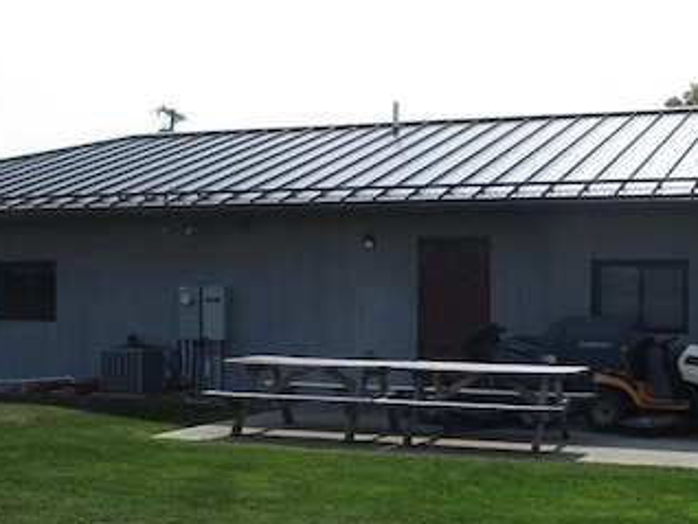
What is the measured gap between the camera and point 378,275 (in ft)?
49.3

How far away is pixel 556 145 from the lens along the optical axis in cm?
1617

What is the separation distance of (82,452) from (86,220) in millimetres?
7365

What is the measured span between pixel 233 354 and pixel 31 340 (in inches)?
136

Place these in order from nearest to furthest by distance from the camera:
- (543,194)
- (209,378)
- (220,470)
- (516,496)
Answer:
(516,496) → (220,470) → (543,194) → (209,378)

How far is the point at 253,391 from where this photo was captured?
1328 cm

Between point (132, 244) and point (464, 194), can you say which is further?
point (132, 244)

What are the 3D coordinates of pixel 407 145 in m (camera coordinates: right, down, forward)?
(0.91, -1.81, 18.06)

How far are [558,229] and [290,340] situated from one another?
403 centimetres

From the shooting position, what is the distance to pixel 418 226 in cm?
1473

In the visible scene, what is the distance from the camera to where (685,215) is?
13150mm

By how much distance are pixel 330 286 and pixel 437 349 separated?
1.74 meters

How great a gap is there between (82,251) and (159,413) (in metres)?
4.17

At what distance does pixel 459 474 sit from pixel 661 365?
3827mm

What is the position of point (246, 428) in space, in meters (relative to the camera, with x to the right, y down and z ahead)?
(-1.08, 1.78, 12.45)

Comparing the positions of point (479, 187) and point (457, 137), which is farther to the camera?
point (457, 137)

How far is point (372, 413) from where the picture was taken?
1395 cm

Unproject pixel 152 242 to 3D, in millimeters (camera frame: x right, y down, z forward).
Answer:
(-2747, -274, 16704)

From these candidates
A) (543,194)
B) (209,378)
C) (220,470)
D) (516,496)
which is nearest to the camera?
(516,496)

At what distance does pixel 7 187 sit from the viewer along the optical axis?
1890cm

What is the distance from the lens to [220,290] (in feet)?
52.3

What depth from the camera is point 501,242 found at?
14.2 m
